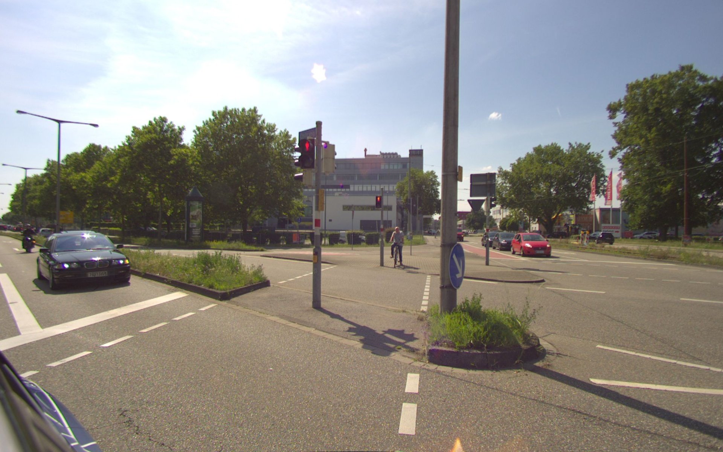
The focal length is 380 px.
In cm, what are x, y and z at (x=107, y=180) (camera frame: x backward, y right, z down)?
(-4754, -3144, -542)

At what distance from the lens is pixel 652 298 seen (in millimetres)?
8586

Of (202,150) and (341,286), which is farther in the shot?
(202,150)

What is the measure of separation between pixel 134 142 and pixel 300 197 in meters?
18.0

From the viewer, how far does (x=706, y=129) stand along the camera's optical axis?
46.3 meters

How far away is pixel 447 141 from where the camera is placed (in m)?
4.97

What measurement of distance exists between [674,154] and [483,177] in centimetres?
5084

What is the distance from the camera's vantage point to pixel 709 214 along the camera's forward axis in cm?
5553

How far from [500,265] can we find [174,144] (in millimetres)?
35453

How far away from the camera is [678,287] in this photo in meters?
10.6

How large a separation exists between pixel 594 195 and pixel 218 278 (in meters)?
77.5

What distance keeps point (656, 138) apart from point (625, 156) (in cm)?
466

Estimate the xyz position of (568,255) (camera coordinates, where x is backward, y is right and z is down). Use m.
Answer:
(-24.72, 13.98, 1.97)

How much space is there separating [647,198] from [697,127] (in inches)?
390

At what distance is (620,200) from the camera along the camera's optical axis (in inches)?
2354

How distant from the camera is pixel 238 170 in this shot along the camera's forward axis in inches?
1732

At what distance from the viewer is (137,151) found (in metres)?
36.9

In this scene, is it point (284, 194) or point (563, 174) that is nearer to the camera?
point (284, 194)

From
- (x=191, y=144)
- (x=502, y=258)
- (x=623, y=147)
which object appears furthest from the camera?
(x=623, y=147)

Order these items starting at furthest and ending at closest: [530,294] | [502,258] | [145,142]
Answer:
[145,142]
[502,258]
[530,294]

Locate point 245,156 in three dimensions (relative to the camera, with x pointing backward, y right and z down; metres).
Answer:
(-42.02, -12.36, -7.44)

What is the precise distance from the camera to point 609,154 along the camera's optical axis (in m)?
58.2
